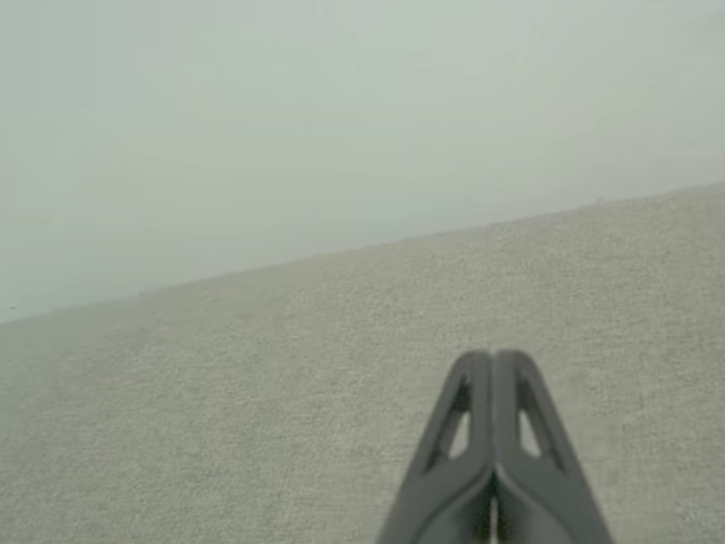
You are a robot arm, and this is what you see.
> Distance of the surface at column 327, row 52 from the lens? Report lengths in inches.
26.8 inches.
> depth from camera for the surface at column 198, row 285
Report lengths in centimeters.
61.6 centimeters.
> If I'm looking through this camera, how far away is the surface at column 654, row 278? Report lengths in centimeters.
35.6 centimeters.
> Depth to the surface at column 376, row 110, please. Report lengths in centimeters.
69.3 centimeters.
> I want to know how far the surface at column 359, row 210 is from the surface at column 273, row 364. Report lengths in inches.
14.0 inches.
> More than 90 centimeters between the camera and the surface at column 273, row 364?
No.
